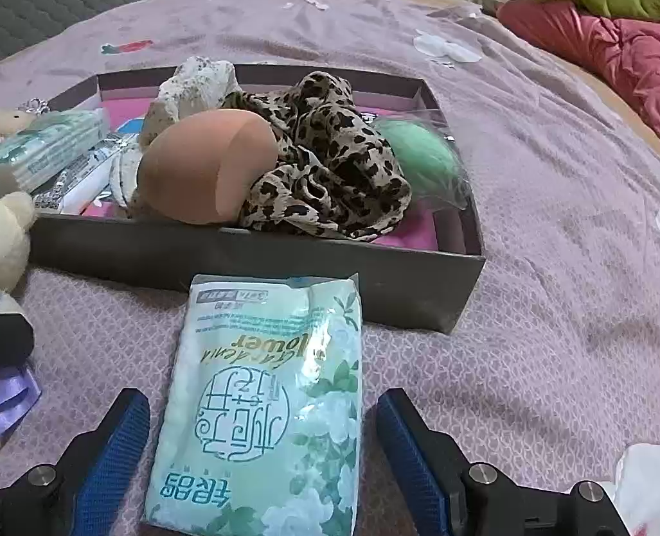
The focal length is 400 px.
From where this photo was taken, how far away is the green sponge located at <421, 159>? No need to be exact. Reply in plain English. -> Maybe 161 millimetres.
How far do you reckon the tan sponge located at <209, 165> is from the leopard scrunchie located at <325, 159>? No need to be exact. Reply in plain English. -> Roughly 46 millimetres in a straight line.
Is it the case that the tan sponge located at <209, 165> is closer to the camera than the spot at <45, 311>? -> yes
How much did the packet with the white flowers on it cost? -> The photo can't tell.
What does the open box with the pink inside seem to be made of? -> It seems to be made of cardboard.
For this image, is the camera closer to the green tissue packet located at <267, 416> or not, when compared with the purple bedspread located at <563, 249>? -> yes
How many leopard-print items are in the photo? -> There is one leopard-print item.
